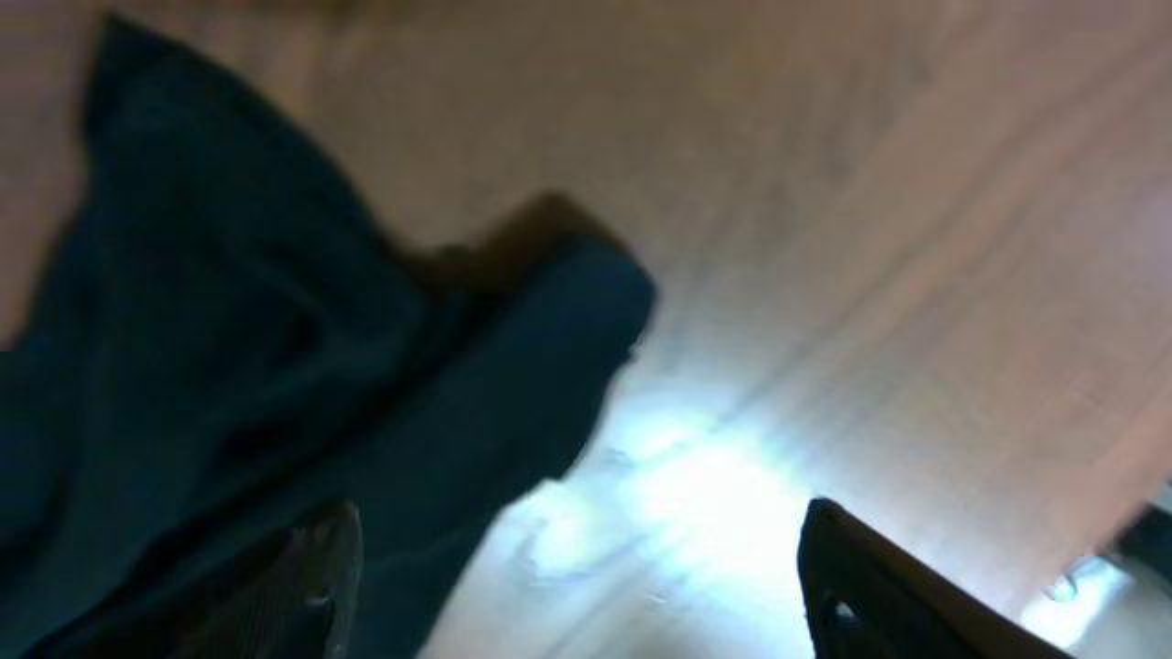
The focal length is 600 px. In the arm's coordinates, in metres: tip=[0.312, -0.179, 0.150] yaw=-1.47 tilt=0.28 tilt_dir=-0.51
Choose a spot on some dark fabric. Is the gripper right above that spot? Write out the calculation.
Dark fabric: at (242, 378)
Going straight down, the gripper lands at: (523, 343)
Gap right in the picture ≈ -0.101 m
Gap up in the picture ≈ -0.008 m
Picture right, in the arm's axes = (cos(yaw), sin(yaw)) = (cos(-1.47), sin(-1.47)) = (0.101, -0.995)
Picture up, in the arm's axes = (-sin(yaw), cos(yaw)) = (0.995, 0.101)
Move = gap right × picture right + gap up × picture up = -0.101 × (0.101, -0.995) + (-0.008) × (0.995, 0.101) = (-0.018, 0.100) m
New position = tip + move = (0.312, -0.179) + (-0.018, 0.100) = (0.294, -0.079) m
Distance to move = √((-0.018)² + 0.100²) = 0.102 m
Lined up (within 0.02 m)? 0.102 ≥ 0.02, so no
